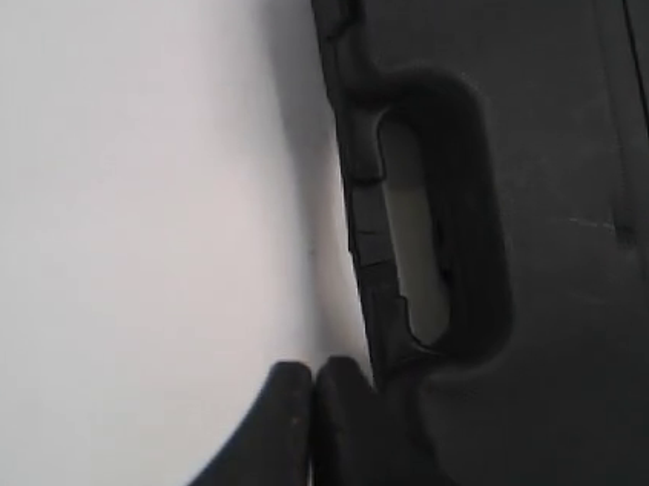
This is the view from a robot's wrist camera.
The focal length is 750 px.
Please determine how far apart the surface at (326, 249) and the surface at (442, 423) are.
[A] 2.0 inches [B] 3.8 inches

B

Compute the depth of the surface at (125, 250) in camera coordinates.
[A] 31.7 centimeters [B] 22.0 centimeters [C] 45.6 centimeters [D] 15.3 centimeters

A

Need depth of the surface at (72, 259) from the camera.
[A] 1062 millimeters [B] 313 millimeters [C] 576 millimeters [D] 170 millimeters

B

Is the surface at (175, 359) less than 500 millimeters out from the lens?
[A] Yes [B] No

A

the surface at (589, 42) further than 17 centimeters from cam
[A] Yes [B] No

A

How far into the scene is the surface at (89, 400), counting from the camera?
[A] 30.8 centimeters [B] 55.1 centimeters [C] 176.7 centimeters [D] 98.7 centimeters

A

